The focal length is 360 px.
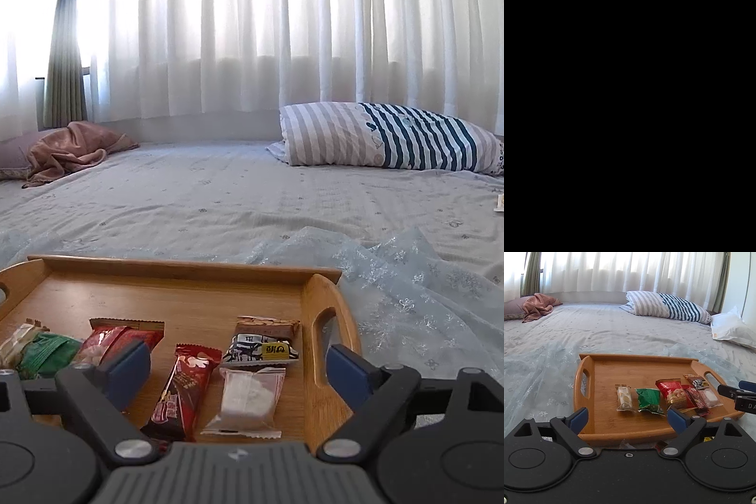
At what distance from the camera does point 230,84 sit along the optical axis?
152.8 centimetres

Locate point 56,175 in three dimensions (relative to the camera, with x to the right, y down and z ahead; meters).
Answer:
(-0.627, -0.250, 1.012)

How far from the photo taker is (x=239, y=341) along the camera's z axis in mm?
261

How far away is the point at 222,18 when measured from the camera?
1.399m

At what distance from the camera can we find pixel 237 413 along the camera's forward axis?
19.9 centimetres

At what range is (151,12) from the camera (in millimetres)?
1402

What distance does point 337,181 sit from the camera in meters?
0.899

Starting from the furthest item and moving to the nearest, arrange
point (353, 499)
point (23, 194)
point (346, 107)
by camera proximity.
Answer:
point (346, 107), point (23, 194), point (353, 499)

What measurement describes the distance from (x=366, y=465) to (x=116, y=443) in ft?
0.151

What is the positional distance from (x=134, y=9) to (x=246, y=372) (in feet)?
5.951

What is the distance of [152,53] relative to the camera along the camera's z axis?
1.493 meters

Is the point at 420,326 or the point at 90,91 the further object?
the point at 90,91

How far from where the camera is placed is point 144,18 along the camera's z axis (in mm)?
1405

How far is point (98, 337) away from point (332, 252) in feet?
0.978

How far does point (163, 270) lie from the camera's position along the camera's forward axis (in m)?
0.382

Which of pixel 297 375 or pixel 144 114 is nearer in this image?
pixel 297 375

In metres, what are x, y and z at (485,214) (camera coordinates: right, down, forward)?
(0.527, -0.088, 0.681)

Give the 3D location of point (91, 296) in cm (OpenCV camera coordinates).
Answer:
(-16.9, 4.6, 34.8)

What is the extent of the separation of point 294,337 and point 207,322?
83 mm

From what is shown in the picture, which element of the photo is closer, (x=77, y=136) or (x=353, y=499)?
(x=353, y=499)

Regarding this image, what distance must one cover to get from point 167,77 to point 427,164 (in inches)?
48.02

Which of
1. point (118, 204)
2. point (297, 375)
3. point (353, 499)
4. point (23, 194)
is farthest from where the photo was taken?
point (23, 194)

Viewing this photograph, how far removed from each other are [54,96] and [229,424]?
5.678 ft
